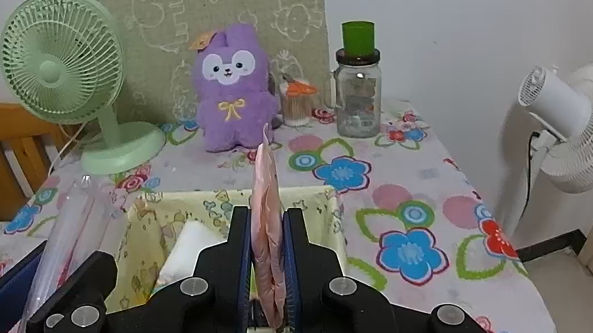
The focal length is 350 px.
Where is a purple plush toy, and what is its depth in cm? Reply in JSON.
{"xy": [238, 103], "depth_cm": 56.2}
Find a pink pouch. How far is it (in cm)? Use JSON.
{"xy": [266, 198], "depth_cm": 11.1}
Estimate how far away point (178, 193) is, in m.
0.328
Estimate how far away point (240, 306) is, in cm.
7.5
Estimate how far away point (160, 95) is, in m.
0.698
